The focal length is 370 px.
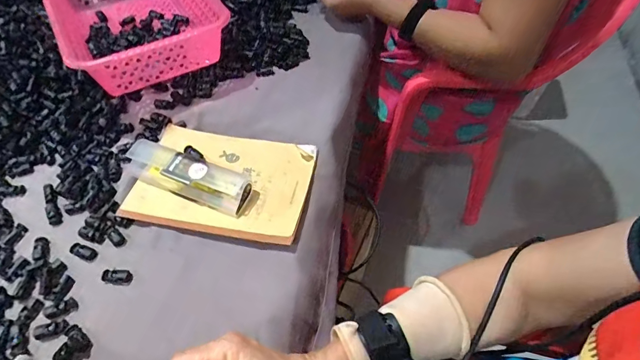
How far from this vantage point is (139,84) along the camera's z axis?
1.699 feet

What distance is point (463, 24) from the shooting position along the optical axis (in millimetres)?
652

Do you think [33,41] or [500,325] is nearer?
[500,325]

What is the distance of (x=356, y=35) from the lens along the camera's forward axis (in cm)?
68.0

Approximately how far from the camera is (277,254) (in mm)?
411

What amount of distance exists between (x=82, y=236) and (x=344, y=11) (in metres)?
0.543

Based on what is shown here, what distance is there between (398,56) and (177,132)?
481mm

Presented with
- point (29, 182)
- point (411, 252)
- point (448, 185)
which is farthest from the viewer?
point (448, 185)

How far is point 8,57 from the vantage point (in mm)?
516

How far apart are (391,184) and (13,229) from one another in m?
0.810

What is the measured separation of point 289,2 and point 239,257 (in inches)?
19.68

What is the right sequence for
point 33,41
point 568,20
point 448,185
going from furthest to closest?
point 448,185 → point 568,20 → point 33,41

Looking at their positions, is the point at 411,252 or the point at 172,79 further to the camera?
the point at 411,252

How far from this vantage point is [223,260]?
409 mm

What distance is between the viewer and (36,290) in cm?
37.8

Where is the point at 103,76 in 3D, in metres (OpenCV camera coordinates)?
(-0.281, -0.134, 0.480)

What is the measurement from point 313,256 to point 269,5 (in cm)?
44.6

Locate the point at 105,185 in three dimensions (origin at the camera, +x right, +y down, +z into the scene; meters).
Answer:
(-0.264, 0.007, 0.456)

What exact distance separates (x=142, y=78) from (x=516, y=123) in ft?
4.507

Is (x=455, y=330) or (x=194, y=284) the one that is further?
(x=194, y=284)

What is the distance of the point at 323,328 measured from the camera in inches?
16.30

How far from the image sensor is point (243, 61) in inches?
22.83

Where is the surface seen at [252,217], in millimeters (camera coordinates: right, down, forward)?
(-78, 43, 426)
